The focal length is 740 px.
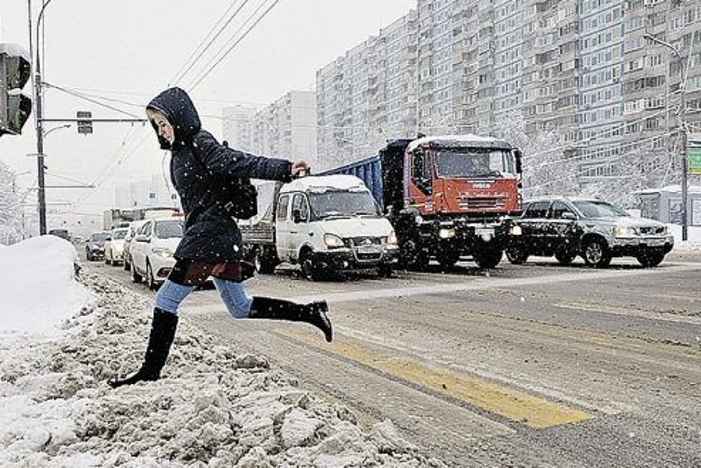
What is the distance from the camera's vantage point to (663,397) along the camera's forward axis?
4.48 m

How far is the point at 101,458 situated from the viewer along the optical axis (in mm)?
3059

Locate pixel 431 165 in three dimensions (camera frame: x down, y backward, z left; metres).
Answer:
(-1.63, -17.90, -1.94)

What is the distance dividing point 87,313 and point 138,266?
9071 mm

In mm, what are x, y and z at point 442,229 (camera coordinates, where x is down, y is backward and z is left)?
(-93, -17402, -2161)

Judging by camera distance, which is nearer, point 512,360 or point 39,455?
point 39,455

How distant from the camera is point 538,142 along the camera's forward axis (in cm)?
7193

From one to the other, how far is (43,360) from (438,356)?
3.05 m

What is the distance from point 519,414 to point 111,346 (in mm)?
3328

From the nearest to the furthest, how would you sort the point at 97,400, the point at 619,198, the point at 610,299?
the point at 97,400
the point at 610,299
the point at 619,198

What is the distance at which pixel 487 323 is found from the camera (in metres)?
8.02

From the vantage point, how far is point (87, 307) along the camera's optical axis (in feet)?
28.5

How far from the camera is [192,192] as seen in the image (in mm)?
4506

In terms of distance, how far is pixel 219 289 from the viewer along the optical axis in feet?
15.8

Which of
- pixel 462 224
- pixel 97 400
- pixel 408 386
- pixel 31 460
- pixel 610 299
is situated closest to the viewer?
pixel 31 460

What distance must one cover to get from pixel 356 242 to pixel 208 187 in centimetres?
1102

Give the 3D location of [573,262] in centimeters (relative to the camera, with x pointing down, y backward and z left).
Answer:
(81, -2090, -626)

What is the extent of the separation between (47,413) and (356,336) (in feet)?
12.9

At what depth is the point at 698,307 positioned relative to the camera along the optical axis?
9.00 metres

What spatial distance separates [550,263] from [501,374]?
612 inches

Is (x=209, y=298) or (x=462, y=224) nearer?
(x=209, y=298)

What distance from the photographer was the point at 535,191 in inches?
2843

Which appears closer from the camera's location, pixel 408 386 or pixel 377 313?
pixel 408 386
